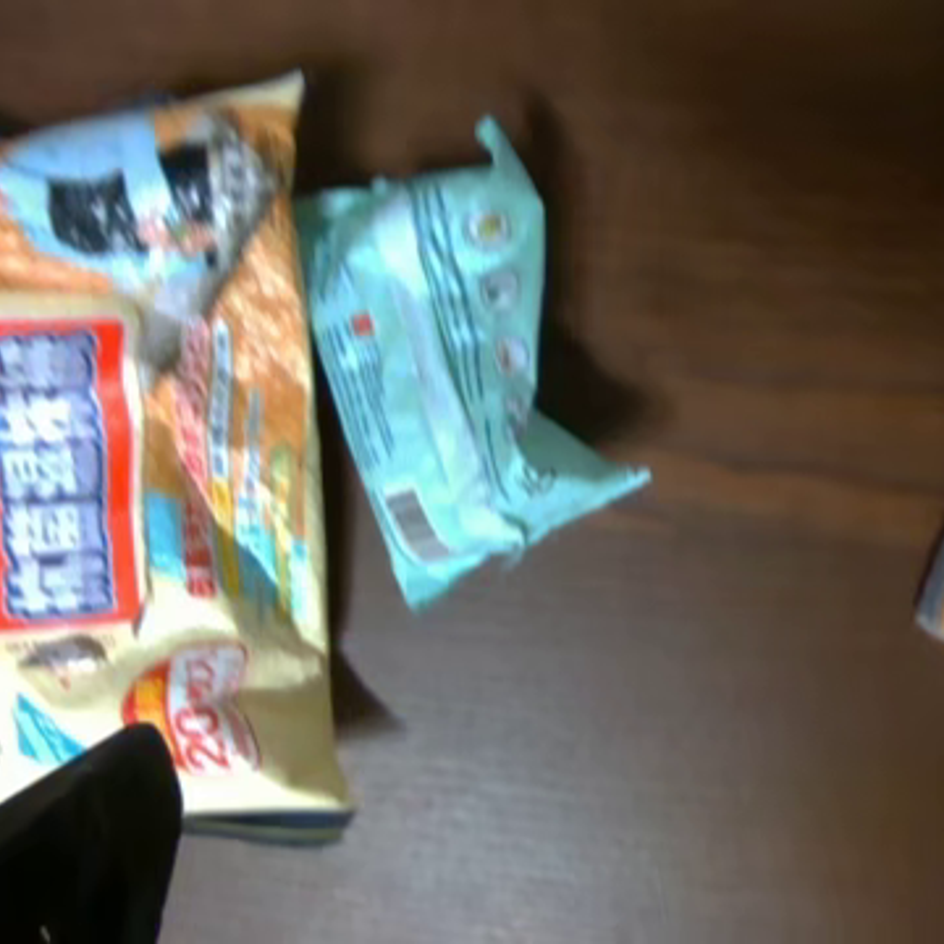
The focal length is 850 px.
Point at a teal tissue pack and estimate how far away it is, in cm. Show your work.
Position in the image: (426, 245)
Endpoints: (388, 182), (528, 544)
Size in the image = √((528 − 388)² + (544 − 182)²) = 388 px
True size ≈ 10.5 cm
Distance from the camera = focal length × true size ÷ size in the image = 850 × 10.5 ÷ 388 = 23.0 cm
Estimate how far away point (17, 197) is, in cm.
22.0
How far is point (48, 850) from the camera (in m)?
0.07
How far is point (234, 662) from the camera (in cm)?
23.0
